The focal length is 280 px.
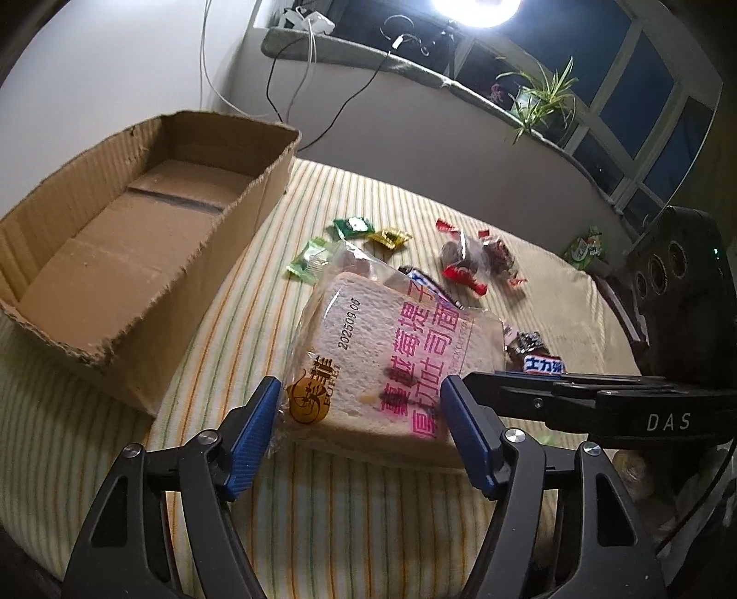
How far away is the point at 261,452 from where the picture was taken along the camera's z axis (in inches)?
3.34

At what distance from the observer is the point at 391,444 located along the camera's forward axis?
102 millimetres

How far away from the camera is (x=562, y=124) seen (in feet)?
1.658

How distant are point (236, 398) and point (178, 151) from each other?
284 millimetres

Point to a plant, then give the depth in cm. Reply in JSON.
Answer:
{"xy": [538, 101], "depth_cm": 47.8}

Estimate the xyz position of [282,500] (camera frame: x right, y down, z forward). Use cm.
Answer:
(-3.7, 8.9, 10.4)

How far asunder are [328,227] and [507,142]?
2.103ft

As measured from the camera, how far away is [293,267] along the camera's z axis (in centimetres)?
19.9

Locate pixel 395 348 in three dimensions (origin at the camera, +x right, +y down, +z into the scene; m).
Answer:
(0.013, 0.017, 0.116)

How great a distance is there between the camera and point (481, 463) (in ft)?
0.225

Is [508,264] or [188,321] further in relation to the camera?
[508,264]

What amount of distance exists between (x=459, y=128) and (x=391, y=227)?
0.497 metres

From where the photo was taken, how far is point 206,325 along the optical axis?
14.7 centimetres

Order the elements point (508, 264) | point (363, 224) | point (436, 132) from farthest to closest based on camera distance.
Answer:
point (436, 132) > point (508, 264) > point (363, 224)

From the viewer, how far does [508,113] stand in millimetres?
534

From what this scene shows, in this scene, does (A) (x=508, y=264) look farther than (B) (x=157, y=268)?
Yes

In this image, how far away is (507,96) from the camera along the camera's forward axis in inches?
37.75

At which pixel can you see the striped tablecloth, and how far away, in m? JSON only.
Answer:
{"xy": [321, 506], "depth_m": 0.108}

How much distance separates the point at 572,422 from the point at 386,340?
0.084 metres
